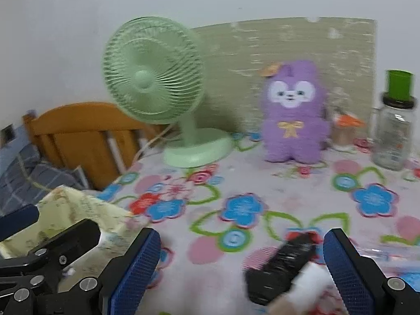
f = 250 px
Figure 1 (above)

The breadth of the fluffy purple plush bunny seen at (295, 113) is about 4.9 inches.
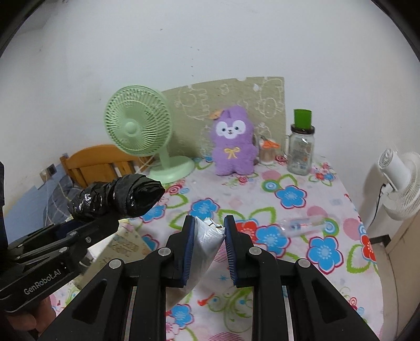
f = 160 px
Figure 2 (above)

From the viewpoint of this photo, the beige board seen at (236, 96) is 19.1 inches away.
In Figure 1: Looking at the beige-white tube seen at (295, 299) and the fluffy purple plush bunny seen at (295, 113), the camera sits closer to the beige-white tube.
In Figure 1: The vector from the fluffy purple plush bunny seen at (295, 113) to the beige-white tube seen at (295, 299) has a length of 13.6 inches.
